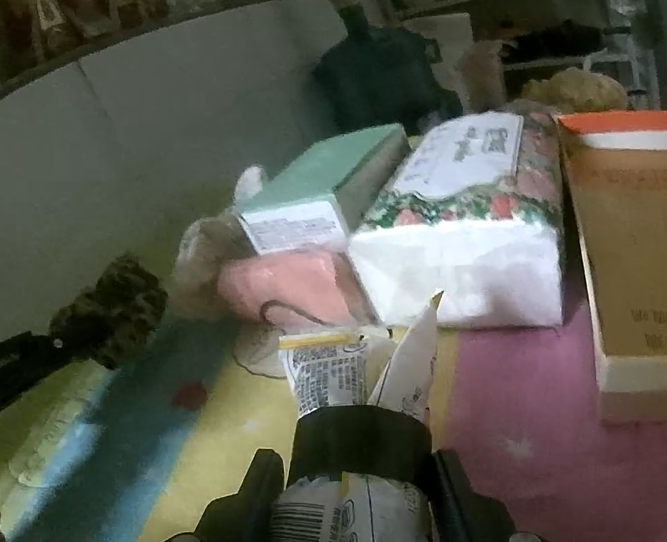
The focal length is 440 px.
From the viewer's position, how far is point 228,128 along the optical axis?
2.234ft

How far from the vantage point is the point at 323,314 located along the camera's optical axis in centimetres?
21.2

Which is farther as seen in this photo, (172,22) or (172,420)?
(172,22)

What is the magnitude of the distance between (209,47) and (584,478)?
2.513 ft

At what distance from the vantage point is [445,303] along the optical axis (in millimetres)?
179

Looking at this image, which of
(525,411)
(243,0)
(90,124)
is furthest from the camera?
(243,0)

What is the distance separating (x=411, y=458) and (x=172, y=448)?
0.148 metres

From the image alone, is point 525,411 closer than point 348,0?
Yes

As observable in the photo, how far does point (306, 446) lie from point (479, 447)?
2.66 inches

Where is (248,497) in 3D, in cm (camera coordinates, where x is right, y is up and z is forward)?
(-2.0, -5.1, 8.9)

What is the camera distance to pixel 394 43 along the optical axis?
88.1cm

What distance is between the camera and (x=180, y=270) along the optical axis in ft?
0.775

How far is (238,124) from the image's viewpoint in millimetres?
709

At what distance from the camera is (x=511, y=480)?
0.121 meters

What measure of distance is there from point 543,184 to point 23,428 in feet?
1.356

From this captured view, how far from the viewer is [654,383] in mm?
101

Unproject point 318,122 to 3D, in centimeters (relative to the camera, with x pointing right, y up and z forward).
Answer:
(-3.8, 34.3, 96.8)

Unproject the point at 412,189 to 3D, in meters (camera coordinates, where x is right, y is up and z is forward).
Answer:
(0.033, 0.036, 0.184)

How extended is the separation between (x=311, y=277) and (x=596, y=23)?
7.184ft

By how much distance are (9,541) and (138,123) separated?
1.609 feet

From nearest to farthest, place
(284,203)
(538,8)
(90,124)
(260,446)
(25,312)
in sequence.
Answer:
1. (260,446)
2. (284,203)
3. (25,312)
4. (90,124)
5. (538,8)

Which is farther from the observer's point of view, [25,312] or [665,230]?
[25,312]

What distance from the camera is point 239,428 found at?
19.3 centimetres
